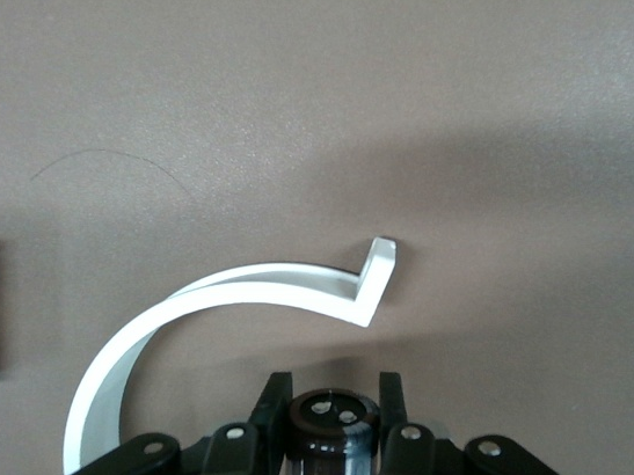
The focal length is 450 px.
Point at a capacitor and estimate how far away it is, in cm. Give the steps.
Pixel: (329, 450)
Edges: (288, 452), (373, 456)
Apparent size = sqrt((373 - 288)^2 + (456 - 452)^2) = 85 px
Physical size: about 2.4 cm
Depth = focal length * physical size / apparent size = 450 * 2.4 / 85 = 12.7 cm
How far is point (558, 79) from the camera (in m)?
0.158
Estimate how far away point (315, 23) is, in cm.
15.9
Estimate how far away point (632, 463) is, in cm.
18.2
